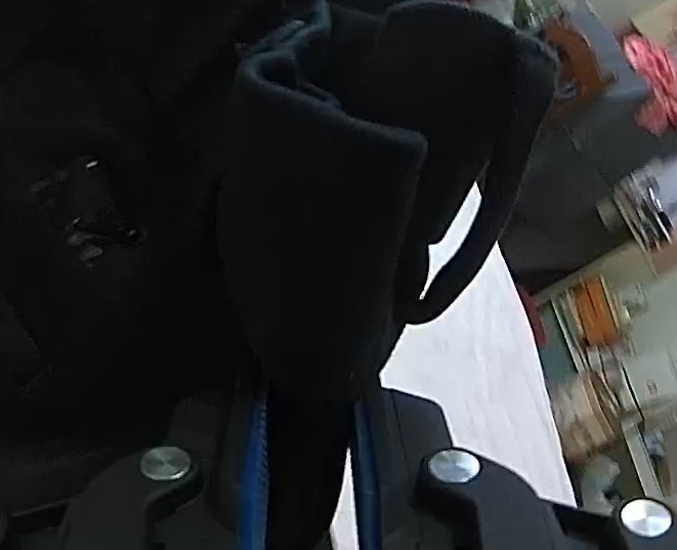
Input: Point column 501, row 322 or point column 663, row 246: which one is nearer the camera?
Output: The nearer one is point column 501, row 322.
Input: Relative to the camera, is point column 129, row 407 nearer than point column 638, row 457? (Y/N)
Output: Y
Input: Checking: how far is point column 501, row 322 from point column 626, row 330?
Output: It's about 1.55 metres.
Input: What's the camera depth reading for point column 637, row 251?
Output: It's about 2.31 metres away.
